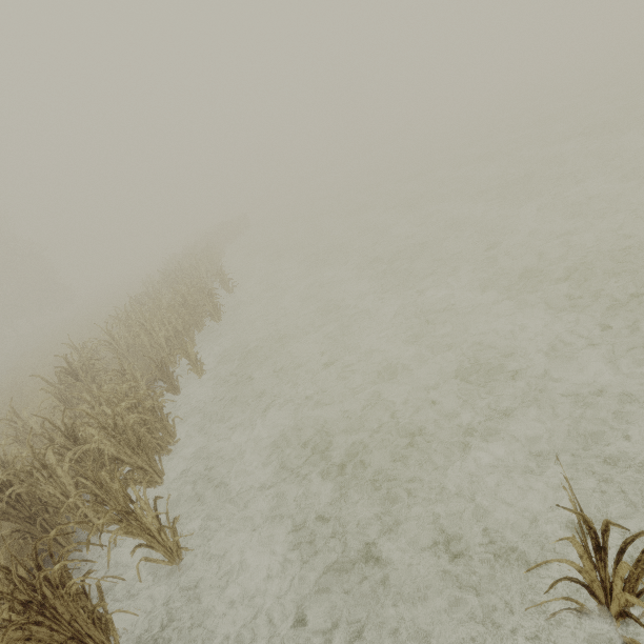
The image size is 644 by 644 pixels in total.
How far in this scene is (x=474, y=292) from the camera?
7.77 metres

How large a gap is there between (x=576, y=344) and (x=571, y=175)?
365 inches

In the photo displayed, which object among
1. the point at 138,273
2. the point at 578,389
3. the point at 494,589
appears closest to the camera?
the point at 494,589

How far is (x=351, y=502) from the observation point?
450 cm

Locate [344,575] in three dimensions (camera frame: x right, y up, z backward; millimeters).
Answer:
(257, -2824, -3746)

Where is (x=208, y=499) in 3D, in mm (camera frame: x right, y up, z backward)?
(-1813, -2852, -5435)

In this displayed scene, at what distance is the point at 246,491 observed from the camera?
5286mm

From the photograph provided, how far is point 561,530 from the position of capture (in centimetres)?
332

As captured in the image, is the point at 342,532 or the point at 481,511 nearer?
the point at 481,511

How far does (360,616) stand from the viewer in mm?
3367

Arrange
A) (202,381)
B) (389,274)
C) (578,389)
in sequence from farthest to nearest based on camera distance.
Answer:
(389,274) > (202,381) > (578,389)

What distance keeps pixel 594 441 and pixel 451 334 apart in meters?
3.17

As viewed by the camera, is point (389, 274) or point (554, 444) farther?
point (389, 274)

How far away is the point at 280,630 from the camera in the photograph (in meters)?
3.51

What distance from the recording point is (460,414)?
505cm

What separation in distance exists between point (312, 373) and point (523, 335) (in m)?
4.29

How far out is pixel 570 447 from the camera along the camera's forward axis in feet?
12.9

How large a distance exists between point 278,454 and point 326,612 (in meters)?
2.54

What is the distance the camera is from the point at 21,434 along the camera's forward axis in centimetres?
789

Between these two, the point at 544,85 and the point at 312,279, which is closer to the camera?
the point at 312,279

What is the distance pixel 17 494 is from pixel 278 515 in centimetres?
378
